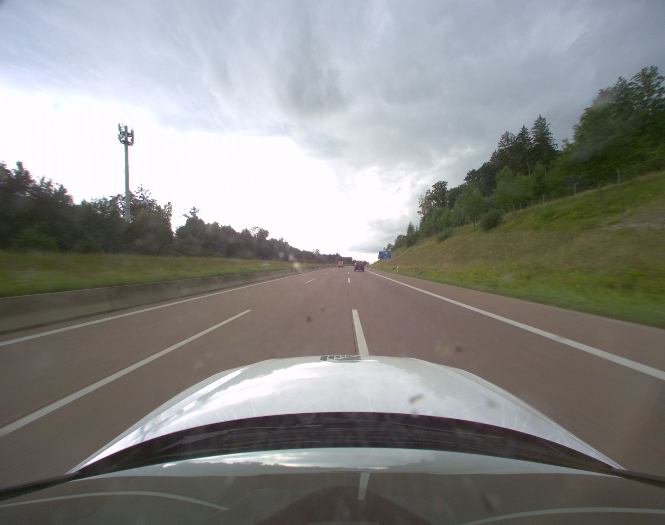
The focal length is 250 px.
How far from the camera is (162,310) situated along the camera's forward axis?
8473 mm

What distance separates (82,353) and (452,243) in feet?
156

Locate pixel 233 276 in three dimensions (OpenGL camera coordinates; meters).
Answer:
(-7.42, -1.13, -17.77)

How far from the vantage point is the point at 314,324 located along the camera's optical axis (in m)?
6.16

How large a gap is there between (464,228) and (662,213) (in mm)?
42044

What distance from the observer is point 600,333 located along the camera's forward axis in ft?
17.0

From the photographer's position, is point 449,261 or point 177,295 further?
point 449,261

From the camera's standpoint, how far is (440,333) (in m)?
5.28

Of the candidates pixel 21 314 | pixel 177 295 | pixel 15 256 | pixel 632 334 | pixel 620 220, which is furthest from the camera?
pixel 15 256

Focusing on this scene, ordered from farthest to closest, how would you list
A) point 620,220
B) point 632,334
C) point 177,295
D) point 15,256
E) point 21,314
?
point 15,256
point 620,220
point 177,295
point 21,314
point 632,334

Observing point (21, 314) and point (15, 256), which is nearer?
point (21, 314)

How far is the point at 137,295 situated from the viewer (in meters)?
9.54

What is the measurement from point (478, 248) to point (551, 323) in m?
28.2

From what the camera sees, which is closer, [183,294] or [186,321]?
[186,321]

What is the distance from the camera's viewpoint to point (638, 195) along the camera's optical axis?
1768 centimetres

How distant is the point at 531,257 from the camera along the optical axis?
19033 mm

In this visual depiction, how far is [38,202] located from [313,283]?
150 feet

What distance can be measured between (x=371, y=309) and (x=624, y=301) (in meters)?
8.88

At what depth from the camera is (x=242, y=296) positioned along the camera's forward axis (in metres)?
11.8

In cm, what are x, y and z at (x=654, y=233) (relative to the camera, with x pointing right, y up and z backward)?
(1641, 142, -1288)

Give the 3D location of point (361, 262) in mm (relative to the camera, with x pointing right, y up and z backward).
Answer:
(4567, -261, -47085)

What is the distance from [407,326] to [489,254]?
24.6m

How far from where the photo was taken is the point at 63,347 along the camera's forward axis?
183 inches
